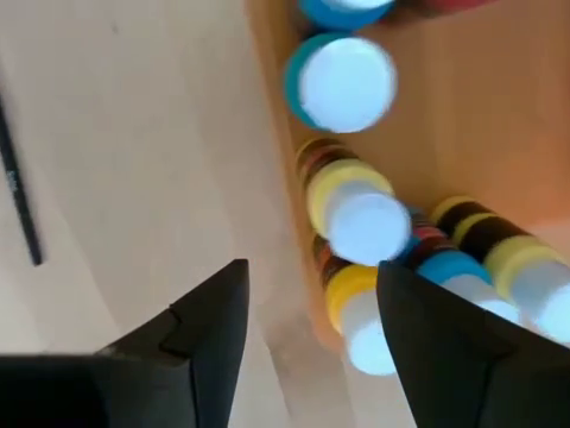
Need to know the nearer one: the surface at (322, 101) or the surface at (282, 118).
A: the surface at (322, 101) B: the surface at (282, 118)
A
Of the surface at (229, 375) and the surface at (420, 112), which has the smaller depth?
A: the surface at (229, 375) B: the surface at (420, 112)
A
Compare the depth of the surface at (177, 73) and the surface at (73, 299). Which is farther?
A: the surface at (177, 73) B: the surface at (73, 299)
B
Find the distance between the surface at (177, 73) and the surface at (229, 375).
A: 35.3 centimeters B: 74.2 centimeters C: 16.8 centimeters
C
